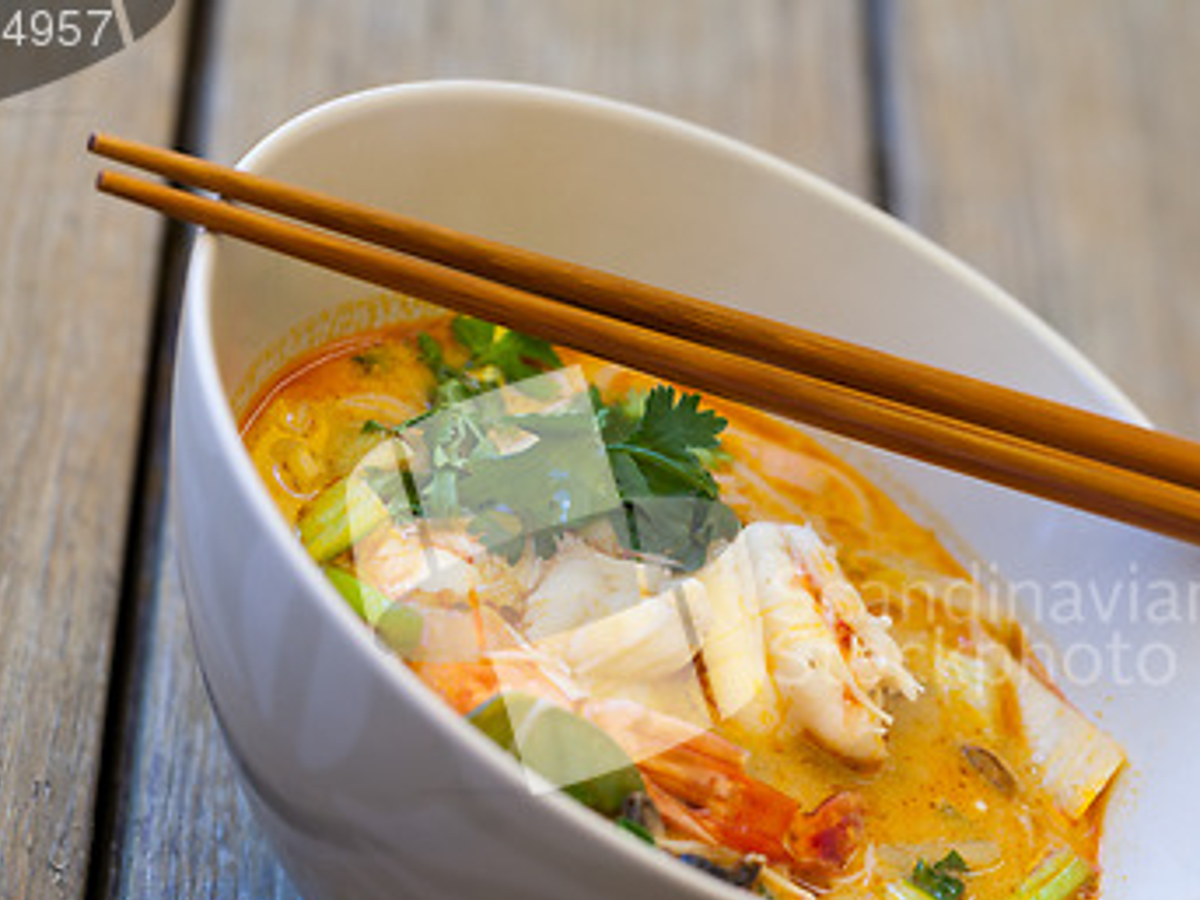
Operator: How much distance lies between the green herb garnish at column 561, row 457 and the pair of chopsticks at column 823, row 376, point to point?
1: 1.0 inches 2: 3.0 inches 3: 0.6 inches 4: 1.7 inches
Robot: 4: 1.7 inches
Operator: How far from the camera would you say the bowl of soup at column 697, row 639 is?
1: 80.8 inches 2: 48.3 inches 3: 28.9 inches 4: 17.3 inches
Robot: 4: 17.3 inches
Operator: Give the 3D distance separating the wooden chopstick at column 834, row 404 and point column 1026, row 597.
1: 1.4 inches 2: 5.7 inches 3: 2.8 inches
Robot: 3: 2.8 inches
